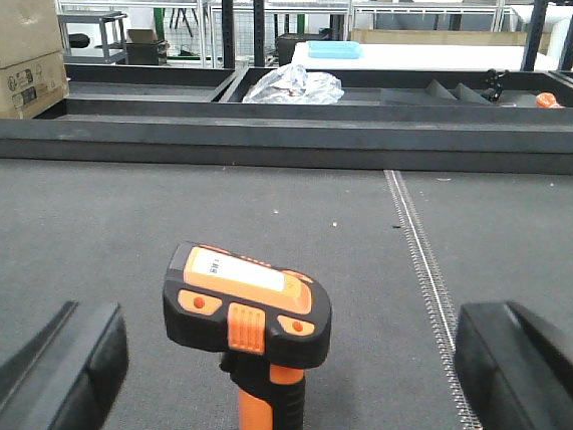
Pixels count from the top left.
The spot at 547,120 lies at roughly 112.2 cm from the camera.
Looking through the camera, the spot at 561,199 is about 79.4 cm away.
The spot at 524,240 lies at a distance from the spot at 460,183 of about 18.9 cm.
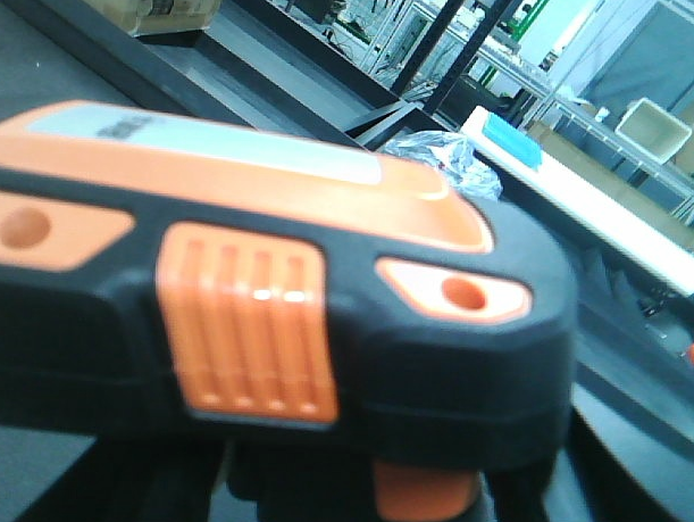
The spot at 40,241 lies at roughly 6.5 cm from the camera.
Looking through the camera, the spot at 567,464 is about 8.8 cm away.
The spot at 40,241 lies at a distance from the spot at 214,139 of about 3.5 cm.
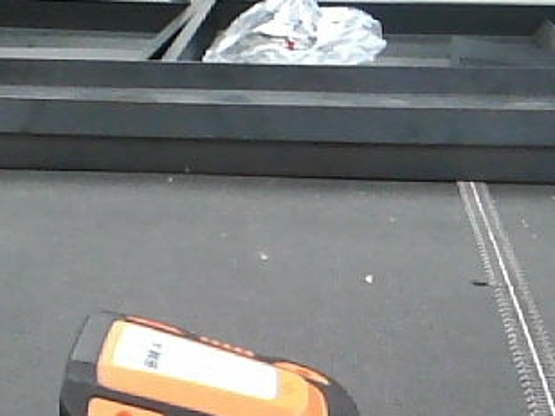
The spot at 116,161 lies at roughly 92.1 cm from the camera.
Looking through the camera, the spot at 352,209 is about 84.1 cm away.
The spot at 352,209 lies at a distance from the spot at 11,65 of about 56.0 cm.
